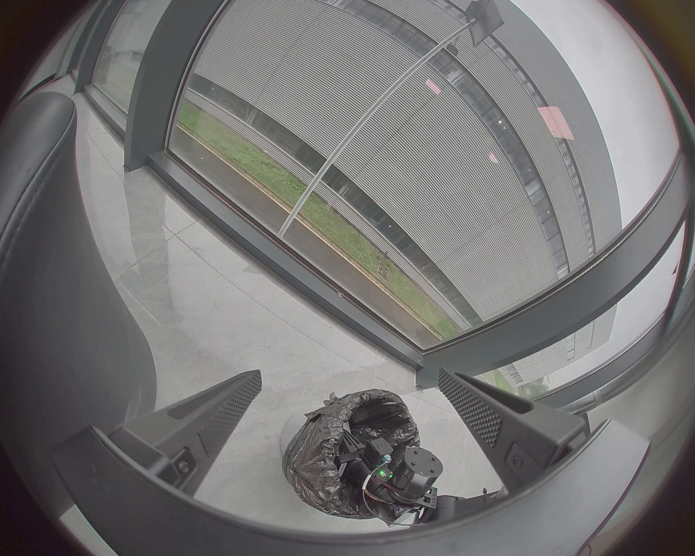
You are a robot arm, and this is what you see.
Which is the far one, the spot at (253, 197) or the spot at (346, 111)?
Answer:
spot at (253, 197)
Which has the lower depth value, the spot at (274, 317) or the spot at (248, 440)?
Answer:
spot at (248, 440)
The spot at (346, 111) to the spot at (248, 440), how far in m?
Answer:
0.750
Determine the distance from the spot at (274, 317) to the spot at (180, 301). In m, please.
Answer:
0.253
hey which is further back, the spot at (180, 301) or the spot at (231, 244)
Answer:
spot at (231, 244)
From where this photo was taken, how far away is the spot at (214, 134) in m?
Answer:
0.393
